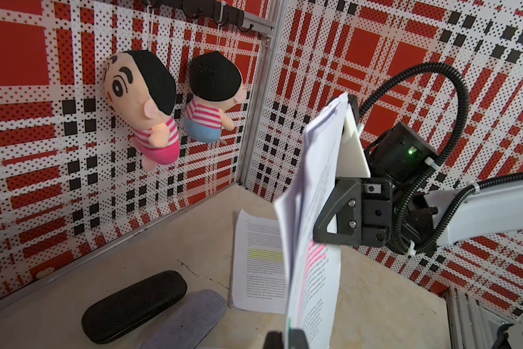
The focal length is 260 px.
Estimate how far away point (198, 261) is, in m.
0.585
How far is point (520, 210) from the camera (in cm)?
31.7
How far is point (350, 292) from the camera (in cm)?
63.8
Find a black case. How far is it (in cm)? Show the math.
Location: (119, 312)
Opposite edges: (124, 288), (143, 323)
Span in the image = √((143 - 124)² + (323 - 288)²) = 40 px
Real span ≈ 6.4 cm
Distance from the camera = focal length × real span / span in the image = 260 × 6.4 / 40 = 41.6 cm
